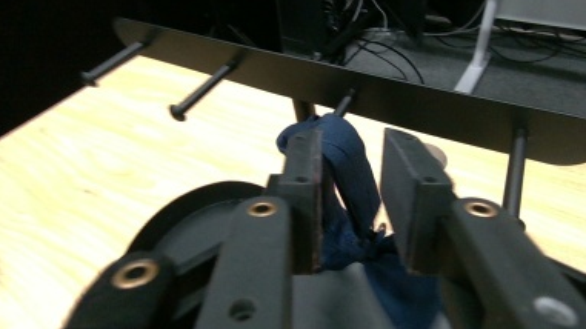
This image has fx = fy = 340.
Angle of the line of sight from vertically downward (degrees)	45
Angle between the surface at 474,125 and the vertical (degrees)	2
